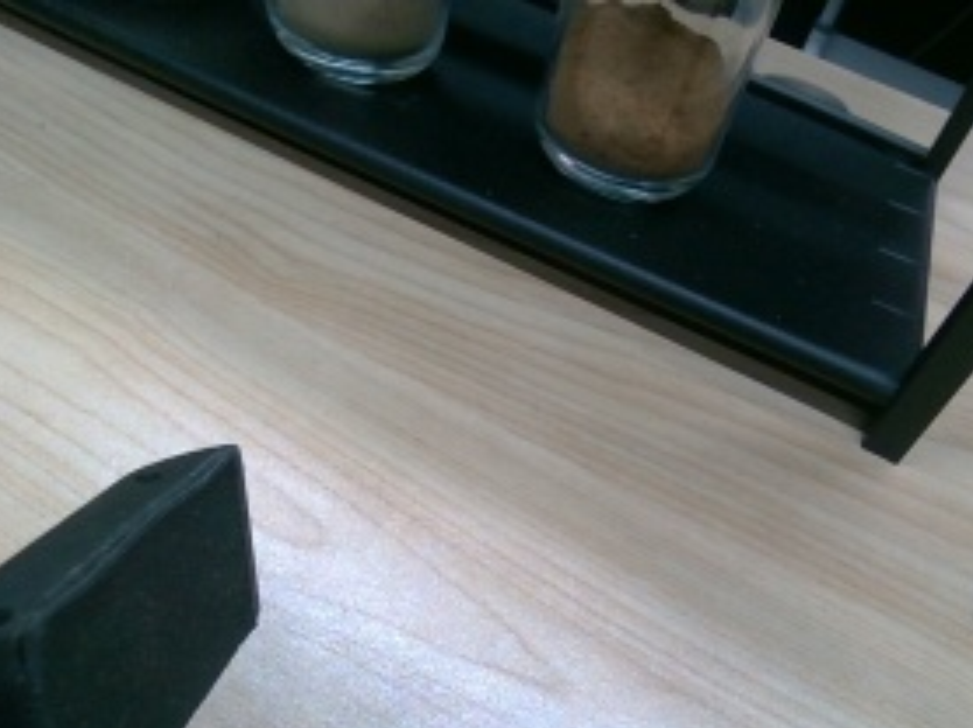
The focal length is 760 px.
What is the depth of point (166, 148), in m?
0.22
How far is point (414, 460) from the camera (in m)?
0.16
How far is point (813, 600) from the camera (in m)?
0.15
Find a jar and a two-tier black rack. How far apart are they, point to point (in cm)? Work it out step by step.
Jar: at (649, 71), depth ≈ 20.6 cm
Two-tier black rack: at (775, 264), depth ≈ 23.1 cm
Offset in the image plane ≈ 6.3 cm
Depth offset = 23.1 − 20.6 = 2.5 cm
Distance = √(offset in the image plane² + depth offset²) = √(6.3² + 2.5²) = 6.8 cm
